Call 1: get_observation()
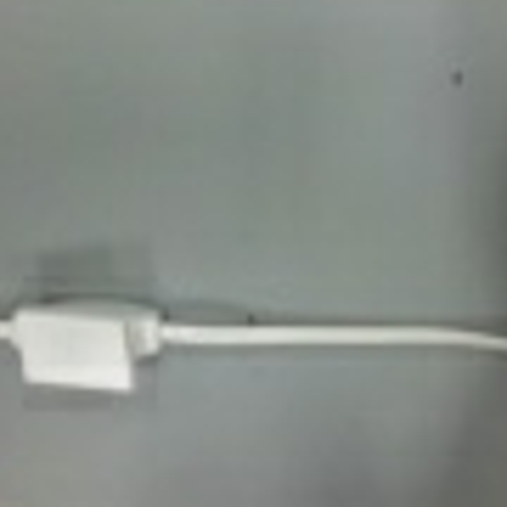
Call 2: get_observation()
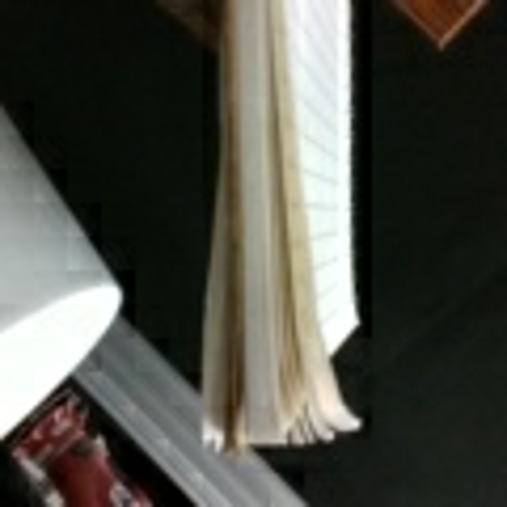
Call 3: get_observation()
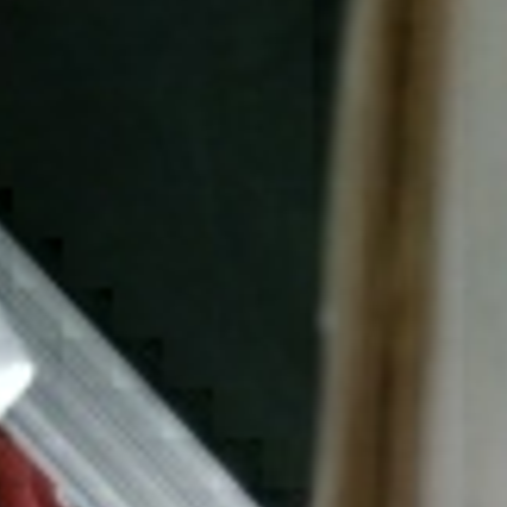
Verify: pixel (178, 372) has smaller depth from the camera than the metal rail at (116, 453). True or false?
False.
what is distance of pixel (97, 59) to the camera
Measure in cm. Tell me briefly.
55.3 centimetres from the camera.
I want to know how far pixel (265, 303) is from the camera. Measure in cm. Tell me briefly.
Approximately 56.5 centimetres.
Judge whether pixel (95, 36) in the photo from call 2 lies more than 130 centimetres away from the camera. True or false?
False.
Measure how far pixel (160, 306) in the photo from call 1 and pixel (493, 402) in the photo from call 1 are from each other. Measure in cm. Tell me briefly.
Around 14.8 centimetres.
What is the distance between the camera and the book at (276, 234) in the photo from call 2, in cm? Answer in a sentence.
It's roughly 10.8 centimetres from the lens.
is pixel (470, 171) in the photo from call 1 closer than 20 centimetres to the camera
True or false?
False.
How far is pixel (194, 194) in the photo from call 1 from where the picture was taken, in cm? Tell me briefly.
Roughly 33.0 centimetres.
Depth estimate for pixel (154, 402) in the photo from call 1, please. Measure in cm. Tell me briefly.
Roughly 36.1 centimetres from the viewpoint.
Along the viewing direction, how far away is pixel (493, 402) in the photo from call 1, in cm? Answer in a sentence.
It's 36.2 centimetres away.
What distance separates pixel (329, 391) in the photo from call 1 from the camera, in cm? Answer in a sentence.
The camera is 36.0 centimetres from pixel (329, 391) in the photo from call 1.
